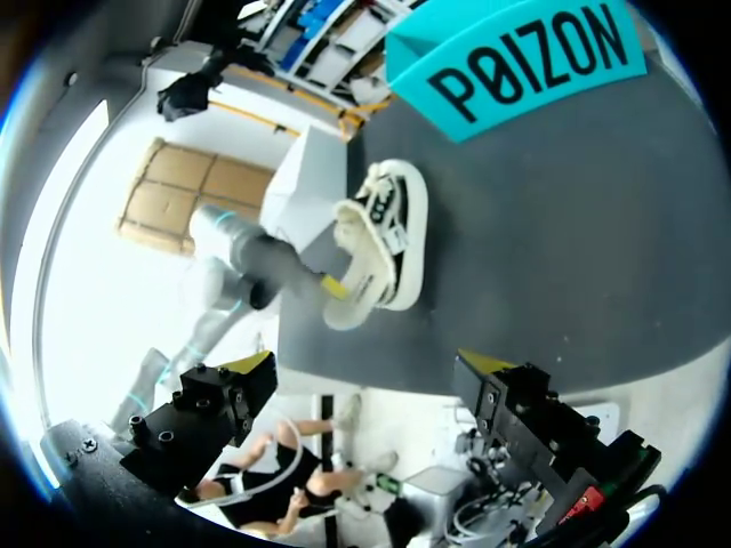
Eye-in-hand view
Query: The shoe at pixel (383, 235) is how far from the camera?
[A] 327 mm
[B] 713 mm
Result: A
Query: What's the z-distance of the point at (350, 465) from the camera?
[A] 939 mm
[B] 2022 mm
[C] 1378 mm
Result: C
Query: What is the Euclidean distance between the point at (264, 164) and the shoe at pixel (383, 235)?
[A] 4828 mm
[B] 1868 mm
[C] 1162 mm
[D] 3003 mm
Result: B
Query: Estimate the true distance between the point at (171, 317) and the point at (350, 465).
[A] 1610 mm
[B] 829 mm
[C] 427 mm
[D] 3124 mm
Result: A
